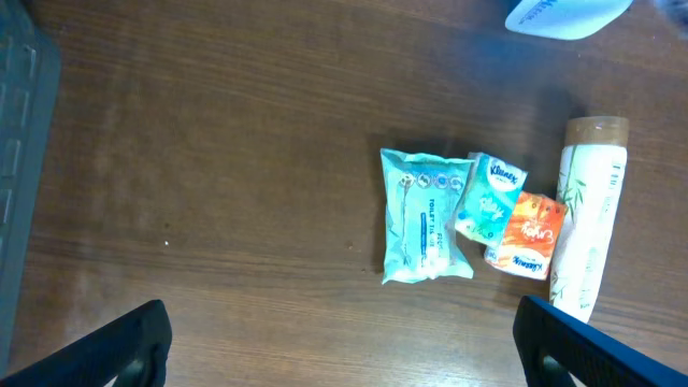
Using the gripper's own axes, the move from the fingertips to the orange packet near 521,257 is 16.5 centimeters right, 12.3 centimeters down and 19.5 centimeters forward.
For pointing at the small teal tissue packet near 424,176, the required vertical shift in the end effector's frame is down.
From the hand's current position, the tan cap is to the right.
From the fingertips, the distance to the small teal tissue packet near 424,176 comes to 22.6 centimeters.
